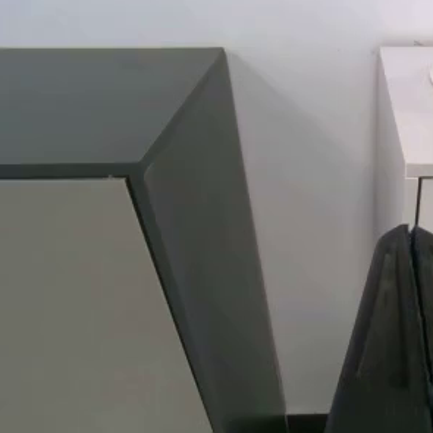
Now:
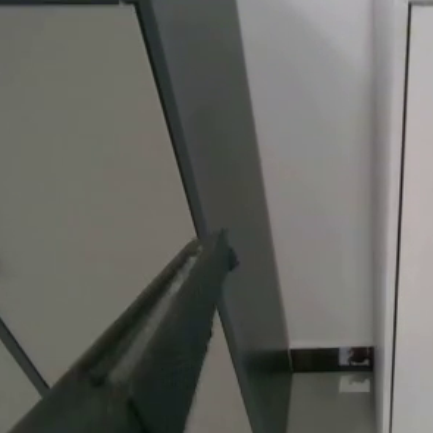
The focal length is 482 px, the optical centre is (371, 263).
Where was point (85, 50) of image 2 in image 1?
[72, 219]
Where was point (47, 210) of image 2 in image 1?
[34, 353]
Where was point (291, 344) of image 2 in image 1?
[288, 410]
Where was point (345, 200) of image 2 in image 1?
[345, 283]
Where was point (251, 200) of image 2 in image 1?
[249, 295]
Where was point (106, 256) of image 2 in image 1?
[97, 390]
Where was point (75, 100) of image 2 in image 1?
[62, 261]
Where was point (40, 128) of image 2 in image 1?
[25, 285]
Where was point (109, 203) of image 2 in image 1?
[99, 346]
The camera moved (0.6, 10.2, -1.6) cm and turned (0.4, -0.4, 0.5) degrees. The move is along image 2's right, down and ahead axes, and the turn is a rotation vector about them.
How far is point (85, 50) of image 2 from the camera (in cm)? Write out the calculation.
Match in image 1: (72, 219)
Lens distortion: small
Corrected for the turn = (72, 219) rotated by (-0.4, 0.4, -0.5) degrees = (76, 225)
Parallax in y = 225 - 50 = 175 px
Pixels from centre = 225 - 263 = -38 px
Depth = (focal length * move down - pixels from centre * move ahead) / parallax = (482 * 10.2 - (-38) * (-1.6)) / 175 = (4916.4 - 60.8) / 175 = 4855.6 / 175 = 27.7 cm
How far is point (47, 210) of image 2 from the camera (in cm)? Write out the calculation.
Match in image 1: (34, 353)
Lens distortion: too large to triangulate
Depth by eye ≈ 33.8 cm
